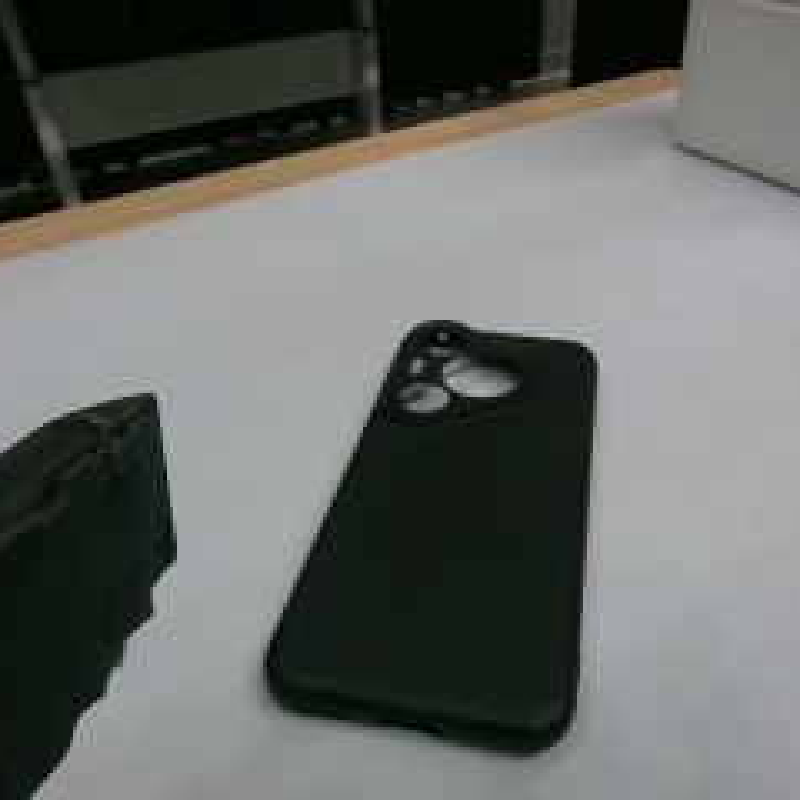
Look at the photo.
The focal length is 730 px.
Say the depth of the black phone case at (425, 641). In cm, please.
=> Roughly 18.2 cm.
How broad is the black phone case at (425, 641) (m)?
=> Close to 0.074 m.
